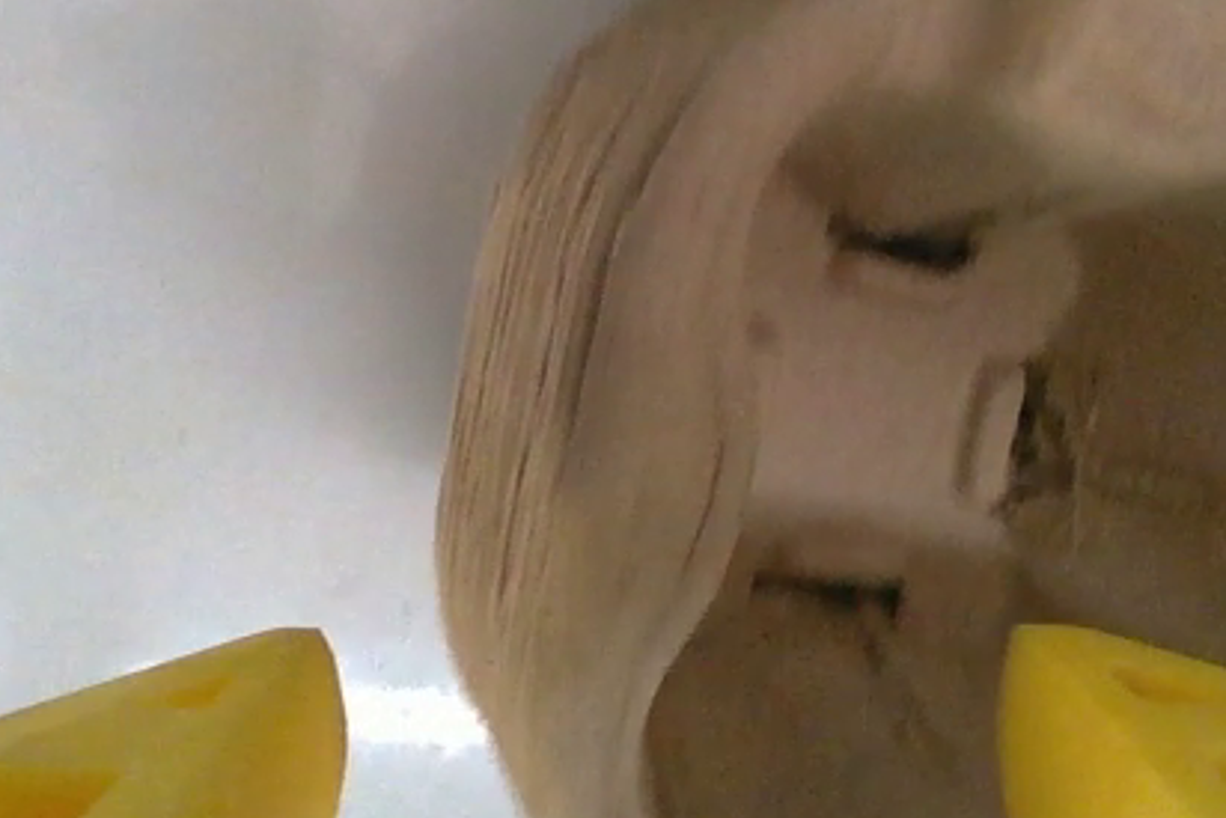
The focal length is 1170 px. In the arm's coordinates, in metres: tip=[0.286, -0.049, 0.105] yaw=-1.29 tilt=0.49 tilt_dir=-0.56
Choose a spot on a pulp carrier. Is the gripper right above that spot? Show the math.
Pulp carrier: pixel (947, 435)
Spot straight below the gripper: (639, 652)
Error right in the image ≈ 0.062 m
Error up in the image ≈ 0.001 m
Image right, in the arm's axes = (cos(yaw), sin(yaw)) = (cos(-1.29), sin(-1.29)) = (0.277, -0.961)
Image up, in the arm's axes = (-sin(yaw), cos(yaw)) = (0.961, 0.277)
Move = error right × image right + error up × image up = 0.062 × (0.277, -0.961) + 0.001 × (0.961, 0.277) = (0.018, -0.059) m
Target = tip + move = (0.286, -0.049) + (0.018, -0.059) = (0.304, -0.108) m
Distance to move = √(0.018² + (-0.059)²) = 0.062 m
Lined up (within 0.02 m)? 0.062 ≥ 0.02, so no
